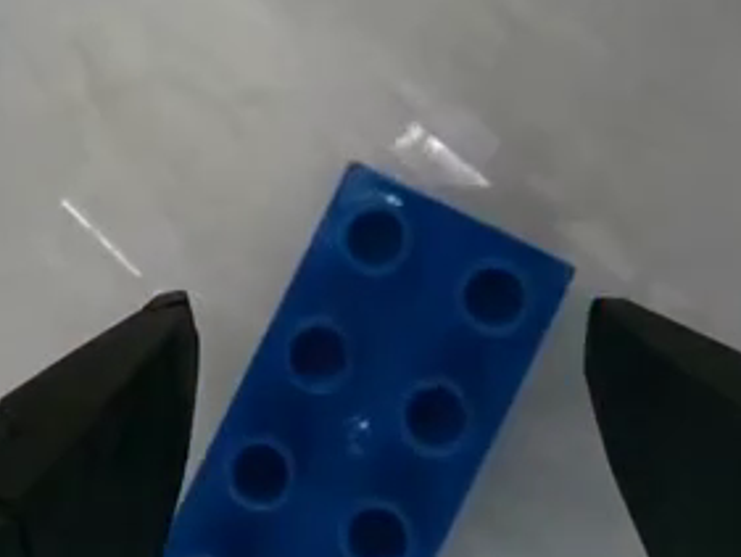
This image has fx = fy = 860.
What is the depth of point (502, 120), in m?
0.129
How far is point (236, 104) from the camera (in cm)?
13.5
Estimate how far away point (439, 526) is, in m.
0.106
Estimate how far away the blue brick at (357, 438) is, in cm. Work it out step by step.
Actual span ≈ 3.2 cm
Edge pixels: (240, 381), (467, 492)
Apparent span = √((467 − 240)² + (492 − 381)²) = 253 px
Depth = focal length × actual span ÷ apparent span = 860 × 3.2 ÷ 253 = 10.9 cm
